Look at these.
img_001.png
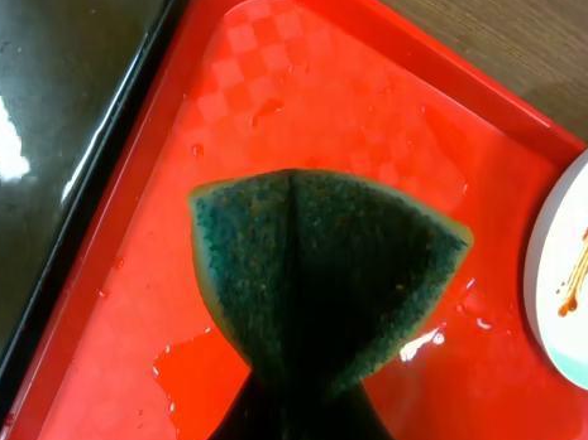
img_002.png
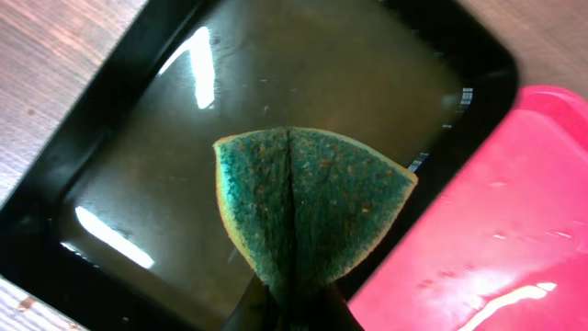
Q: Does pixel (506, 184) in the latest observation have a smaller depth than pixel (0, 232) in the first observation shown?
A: no
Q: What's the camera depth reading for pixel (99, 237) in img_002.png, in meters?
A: 0.201
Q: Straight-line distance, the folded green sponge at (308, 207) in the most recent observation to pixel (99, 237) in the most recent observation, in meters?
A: 0.190
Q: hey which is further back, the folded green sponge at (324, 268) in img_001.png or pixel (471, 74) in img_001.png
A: pixel (471, 74) in img_001.png
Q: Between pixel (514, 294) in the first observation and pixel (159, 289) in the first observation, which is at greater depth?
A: pixel (514, 294) in the first observation
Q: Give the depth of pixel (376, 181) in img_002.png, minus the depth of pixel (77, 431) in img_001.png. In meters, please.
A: -0.111
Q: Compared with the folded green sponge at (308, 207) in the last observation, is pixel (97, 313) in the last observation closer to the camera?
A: no
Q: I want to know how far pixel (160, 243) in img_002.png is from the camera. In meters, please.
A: 0.204
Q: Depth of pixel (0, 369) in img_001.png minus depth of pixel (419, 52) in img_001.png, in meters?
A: -0.039
